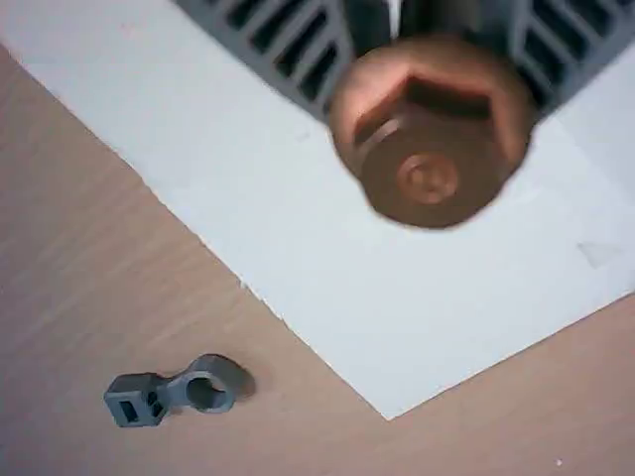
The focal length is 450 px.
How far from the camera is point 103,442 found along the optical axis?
27.8 cm

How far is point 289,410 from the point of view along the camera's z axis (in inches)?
10.01

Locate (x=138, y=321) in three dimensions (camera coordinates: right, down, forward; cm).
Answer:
(-9.3, 4.9, 25.0)

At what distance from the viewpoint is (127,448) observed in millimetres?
276

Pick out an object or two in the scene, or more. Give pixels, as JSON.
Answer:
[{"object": "copper bolt", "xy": [429, 149]}]

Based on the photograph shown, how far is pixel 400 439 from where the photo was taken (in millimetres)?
246

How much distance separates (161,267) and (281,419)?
4.31 inches

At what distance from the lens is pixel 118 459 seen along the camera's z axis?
27.8 centimetres

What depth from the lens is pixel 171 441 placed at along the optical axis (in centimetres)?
27.1

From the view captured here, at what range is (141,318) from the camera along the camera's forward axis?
9.80 inches

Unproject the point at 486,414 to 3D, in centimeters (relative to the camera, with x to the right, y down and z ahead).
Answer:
(9.1, 9.2, 23.0)

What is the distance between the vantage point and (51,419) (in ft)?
0.913
